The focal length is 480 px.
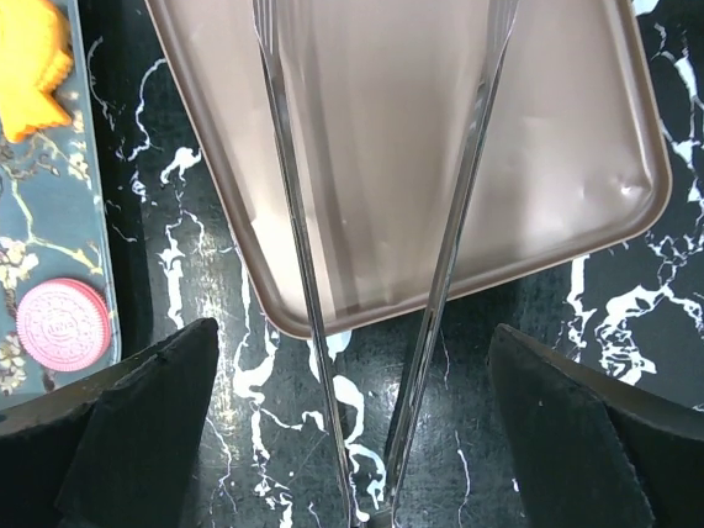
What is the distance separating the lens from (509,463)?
236 millimetres

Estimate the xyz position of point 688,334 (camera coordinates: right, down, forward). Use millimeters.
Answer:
(156, 33, 220)

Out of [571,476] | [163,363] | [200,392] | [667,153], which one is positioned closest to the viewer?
[571,476]

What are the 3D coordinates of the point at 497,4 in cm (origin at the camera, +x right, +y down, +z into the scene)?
(6.1, -11.0, 20.4)

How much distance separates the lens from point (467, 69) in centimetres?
20.9

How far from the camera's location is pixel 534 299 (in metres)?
0.222

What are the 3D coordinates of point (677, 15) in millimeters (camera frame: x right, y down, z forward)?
(136, -104, 201)

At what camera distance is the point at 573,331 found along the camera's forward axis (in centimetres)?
22.3

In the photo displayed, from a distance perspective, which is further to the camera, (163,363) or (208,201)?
(208,201)

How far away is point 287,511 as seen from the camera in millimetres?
248

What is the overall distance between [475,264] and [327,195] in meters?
0.075

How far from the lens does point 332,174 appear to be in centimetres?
21.9

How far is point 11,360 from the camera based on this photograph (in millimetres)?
239

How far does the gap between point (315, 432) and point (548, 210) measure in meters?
0.154

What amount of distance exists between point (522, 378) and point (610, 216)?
5.15 inches

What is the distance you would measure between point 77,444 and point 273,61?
0.181 m

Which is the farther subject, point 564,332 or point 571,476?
point 564,332

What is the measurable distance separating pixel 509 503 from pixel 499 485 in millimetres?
12

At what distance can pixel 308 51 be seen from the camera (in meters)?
0.212

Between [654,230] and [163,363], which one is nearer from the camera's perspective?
[163,363]

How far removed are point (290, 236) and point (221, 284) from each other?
0.136 feet

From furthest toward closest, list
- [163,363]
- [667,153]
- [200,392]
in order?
[667,153] → [200,392] → [163,363]

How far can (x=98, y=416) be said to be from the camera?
0.274ft
